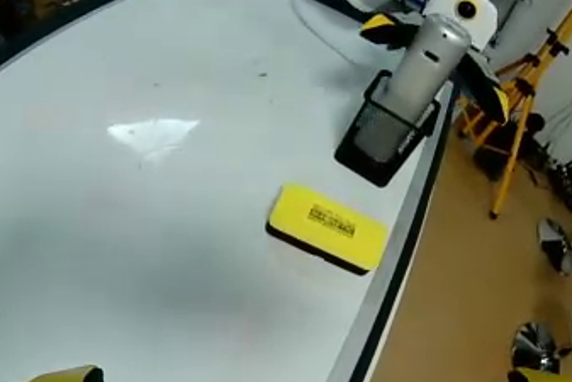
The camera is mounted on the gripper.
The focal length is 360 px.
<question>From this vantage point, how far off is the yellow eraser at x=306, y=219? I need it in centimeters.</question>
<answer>32.8cm</answer>
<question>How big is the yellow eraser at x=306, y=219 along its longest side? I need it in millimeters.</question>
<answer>109mm</answer>
